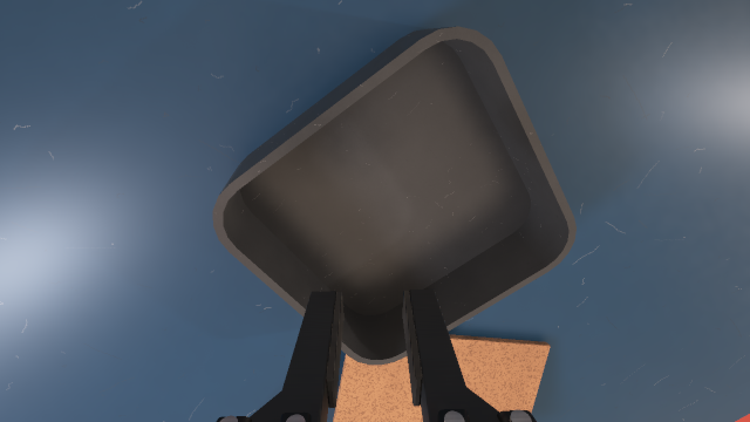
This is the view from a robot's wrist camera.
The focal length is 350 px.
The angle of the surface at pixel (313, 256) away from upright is 90°.
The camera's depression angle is 62°.
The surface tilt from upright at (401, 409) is 74°.
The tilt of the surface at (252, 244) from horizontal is 90°.
